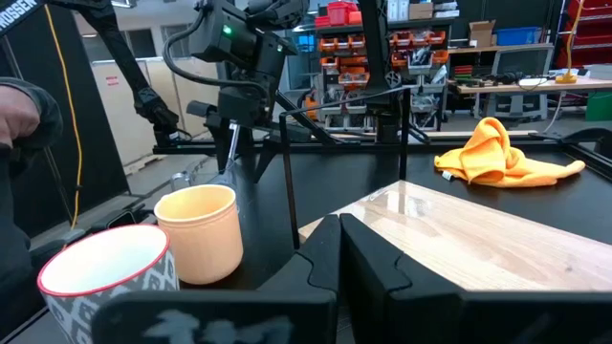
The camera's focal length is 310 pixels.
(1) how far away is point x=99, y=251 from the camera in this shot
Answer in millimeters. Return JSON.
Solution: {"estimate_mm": 241}
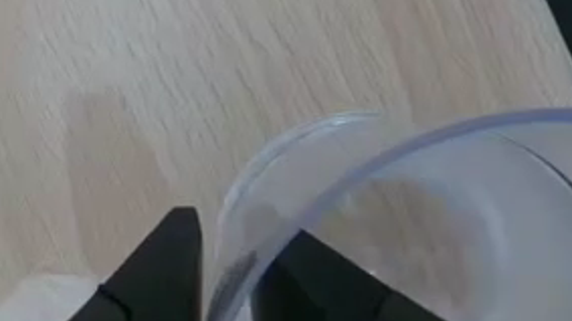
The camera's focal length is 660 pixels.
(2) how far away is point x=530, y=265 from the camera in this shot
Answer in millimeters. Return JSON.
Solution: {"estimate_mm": 151}
